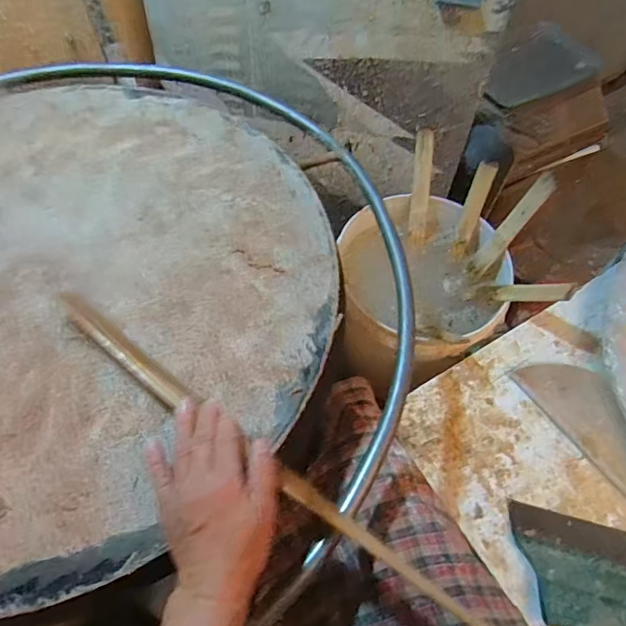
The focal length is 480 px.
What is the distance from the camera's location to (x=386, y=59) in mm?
818

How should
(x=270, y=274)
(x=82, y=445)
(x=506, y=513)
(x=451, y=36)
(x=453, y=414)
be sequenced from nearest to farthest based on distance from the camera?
1. (x=82, y=445)
2. (x=270, y=274)
3. (x=506, y=513)
4. (x=453, y=414)
5. (x=451, y=36)

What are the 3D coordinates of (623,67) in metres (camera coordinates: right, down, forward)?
(1.325, -1.048, 2.034)

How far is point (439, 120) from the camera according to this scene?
2.861 ft

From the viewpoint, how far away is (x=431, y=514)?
0.484 m

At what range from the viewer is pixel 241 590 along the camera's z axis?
351mm

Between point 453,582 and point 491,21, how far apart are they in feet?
2.523

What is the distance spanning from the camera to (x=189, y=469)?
380 mm

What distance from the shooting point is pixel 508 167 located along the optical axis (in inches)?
43.77

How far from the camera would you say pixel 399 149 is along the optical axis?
93.2 centimetres

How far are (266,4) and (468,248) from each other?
20.94 inches

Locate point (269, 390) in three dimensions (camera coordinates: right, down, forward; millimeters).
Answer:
(-42, 76, 466)

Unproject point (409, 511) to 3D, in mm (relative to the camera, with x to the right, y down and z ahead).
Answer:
(98, 202, 482)

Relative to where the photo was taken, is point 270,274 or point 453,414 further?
point 453,414

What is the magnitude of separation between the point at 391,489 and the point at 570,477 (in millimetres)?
281

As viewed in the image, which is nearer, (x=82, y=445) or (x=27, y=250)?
(x=82, y=445)

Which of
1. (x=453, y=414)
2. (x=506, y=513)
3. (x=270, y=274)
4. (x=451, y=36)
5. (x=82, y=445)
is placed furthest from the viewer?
(x=451, y=36)

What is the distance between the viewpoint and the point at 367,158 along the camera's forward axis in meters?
0.964

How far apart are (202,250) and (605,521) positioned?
1.952 ft

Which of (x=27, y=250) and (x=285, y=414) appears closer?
(x=285, y=414)

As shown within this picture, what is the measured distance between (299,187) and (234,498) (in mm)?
383

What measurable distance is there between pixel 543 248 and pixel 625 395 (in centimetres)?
116.8

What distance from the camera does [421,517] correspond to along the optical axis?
0.478m
